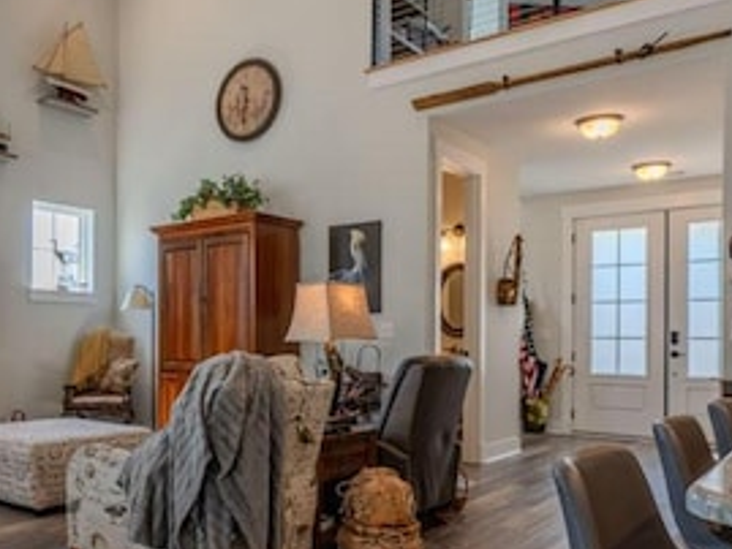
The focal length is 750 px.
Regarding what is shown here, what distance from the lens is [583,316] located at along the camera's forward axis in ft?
27.0

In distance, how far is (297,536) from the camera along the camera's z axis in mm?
3051

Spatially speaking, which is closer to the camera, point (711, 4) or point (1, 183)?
point (711, 4)

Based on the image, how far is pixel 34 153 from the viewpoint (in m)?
6.54

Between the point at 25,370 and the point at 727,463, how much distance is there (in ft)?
20.4

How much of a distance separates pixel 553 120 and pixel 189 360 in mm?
3282

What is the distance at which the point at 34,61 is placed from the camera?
662 centimetres

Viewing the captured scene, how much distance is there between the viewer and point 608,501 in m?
1.27

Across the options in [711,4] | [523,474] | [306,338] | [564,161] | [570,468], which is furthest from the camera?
[564,161]

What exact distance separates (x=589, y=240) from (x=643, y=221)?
53 centimetres

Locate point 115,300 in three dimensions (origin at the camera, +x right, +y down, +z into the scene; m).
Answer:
(-2.52, 0.26, 7.16)

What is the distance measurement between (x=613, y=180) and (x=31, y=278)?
564 centimetres

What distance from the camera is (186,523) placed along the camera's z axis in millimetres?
2548

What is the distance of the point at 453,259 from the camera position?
648cm

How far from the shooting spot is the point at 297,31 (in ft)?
20.6

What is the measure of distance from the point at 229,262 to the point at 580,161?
3.30 metres

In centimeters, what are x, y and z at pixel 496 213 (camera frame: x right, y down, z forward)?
(103, -48, 672)

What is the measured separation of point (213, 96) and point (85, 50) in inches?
51.8

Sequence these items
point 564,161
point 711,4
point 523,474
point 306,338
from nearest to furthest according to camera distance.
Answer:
point 306,338
point 711,4
point 523,474
point 564,161

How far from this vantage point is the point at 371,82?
19.3 feet

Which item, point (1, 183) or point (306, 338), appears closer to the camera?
point (306, 338)

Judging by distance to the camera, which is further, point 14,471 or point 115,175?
point 115,175

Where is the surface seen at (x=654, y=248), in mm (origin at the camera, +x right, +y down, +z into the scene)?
(2686, -191, 7960)
